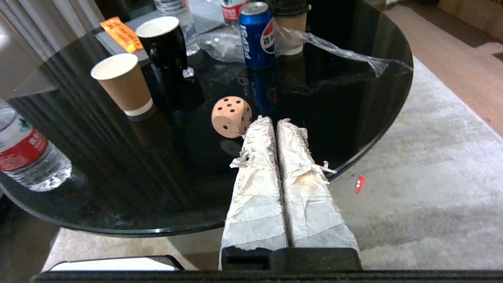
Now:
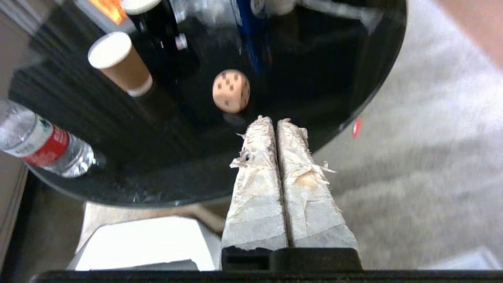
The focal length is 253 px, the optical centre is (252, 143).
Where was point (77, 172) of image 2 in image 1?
[46, 186]
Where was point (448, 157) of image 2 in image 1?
[461, 223]
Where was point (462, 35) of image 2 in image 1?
[462, 104]
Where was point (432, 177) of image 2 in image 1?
[446, 245]
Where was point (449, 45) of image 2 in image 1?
[451, 112]
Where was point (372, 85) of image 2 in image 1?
[381, 124]
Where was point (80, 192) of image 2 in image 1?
[44, 211]
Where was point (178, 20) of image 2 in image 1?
[189, 55]
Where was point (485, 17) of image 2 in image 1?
[482, 91]
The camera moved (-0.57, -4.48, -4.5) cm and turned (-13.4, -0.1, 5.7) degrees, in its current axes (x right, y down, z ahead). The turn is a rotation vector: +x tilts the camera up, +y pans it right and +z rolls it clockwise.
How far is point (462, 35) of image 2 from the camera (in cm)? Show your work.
In image 1: (462, 104)
Lens distortion: small
Corrected for the turn = (462, 104) rotated by (13.4, 0.1, -5.7) degrees = (471, 17)
Shift in y = 17 - 35 = -18 px
Pixels from centre = 17 - 143 = -126 px
Depth = (focal length * move down - pixels from centre * move ahead) / shift = (253 * (-4.48) - (-126) * (-4.5)) / (-18) = (-1133.44 - 567) / (-18) = -1700.44 / (-18) = 94.5 cm
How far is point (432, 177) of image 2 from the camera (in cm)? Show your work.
In image 1: (446, 245)
Lens distortion: small
Corrected for the turn = (446, 245) rotated by (13.4, 0.1, -5.7) degrees = (442, 163)
Shift in y = 163 - 177 = -14 px
Pixels from centre = 163 - 143 = 20 px
Depth = (focal length * move down - pixels from centre * move ahead) / shift = (253 * (-4.48) - 20 * (-4.5)) / (-14) = (-1133.44 - (-90)) / (-14) = -1043.44 / (-14) = 74.5 cm
